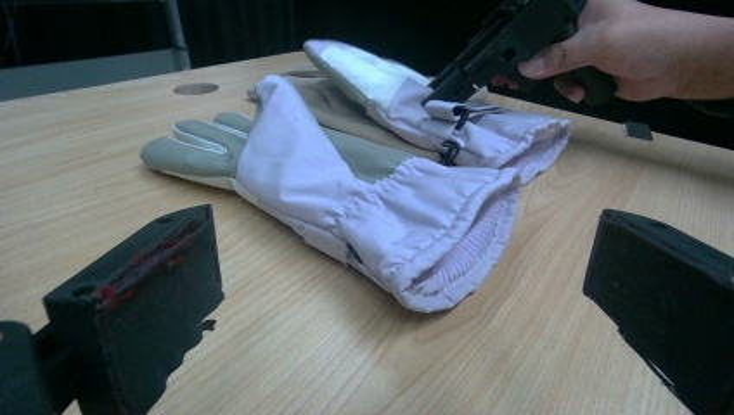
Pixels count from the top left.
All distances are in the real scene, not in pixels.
distance from point (669, 170) to point (329, 168) is roughly 28 cm
From the lens, point (669, 170) is about 30 cm away.
From the camera, point (399, 132) is more distant than point (324, 248) by 12 cm.
The straight-line distance between point (156, 384) and point (103, 203) is 21 cm.
Comparing point (156, 384) with point (329, 168), the nearer to the camera is point (156, 384).
For point (103, 203) versus point (669, 274), closer to the camera is point (669, 274).
